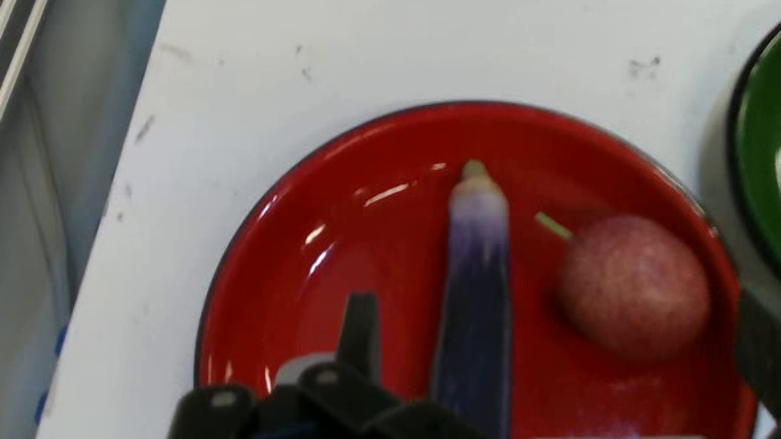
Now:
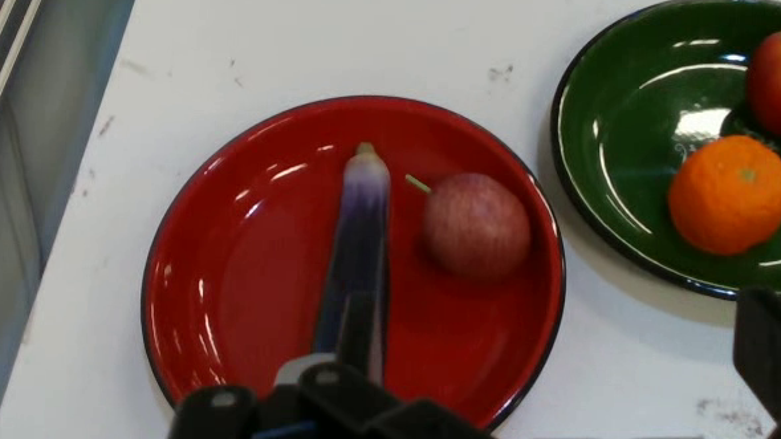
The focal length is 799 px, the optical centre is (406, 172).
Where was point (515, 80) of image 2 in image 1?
[663, 76]
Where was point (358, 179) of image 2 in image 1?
[470, 215]
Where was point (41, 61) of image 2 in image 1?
[67, 31]
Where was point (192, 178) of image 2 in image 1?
[254, 211]
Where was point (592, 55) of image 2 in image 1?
[778, 49]
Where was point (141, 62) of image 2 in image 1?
[184, 47]
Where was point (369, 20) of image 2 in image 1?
out of view
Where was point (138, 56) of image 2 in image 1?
[180, 40]
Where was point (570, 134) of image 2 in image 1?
[753, 159]
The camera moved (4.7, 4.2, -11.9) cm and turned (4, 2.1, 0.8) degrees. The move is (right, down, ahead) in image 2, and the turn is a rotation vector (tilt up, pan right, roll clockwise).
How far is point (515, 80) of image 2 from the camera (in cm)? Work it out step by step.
In image 1: (663, 76)
Lens distortion: small
Corrected for the turn = (663, 76) rotated by (-4, -2.1, -0.8) degrees = (629, 130)
Disparity in x = 629 − 515 = 114 px
Pixels from centre = 629 − 406 = 223 px
Depth = (focal length × move right − pixels from centre × move ahead) / disparity = (799 × 4.7 − 223 × (-11.9)) / 114 = (3755.3 − (-2653.7)) / 114 = 6409 / 114 = 56.2 cm
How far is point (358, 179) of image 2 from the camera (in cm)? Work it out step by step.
In image 1: (470, 215)
Lens distortion: small
Corrected for the turn = (470, 215) rotated by (-4, -2.1, -0.8) degrees = (442, 270)
Disparity in y = 270 − 179 = 91 px
Pixels from centre = 270 − 172 = 98 px
Depth = (focal length × move down − pixels from centre × move ahead) / disparity = (799 × 4.2 − 98 × (-11.9)) / 91 = (3355.8 − (-1166.2)) / 91 = 4522 / 91 = 49.7 cm
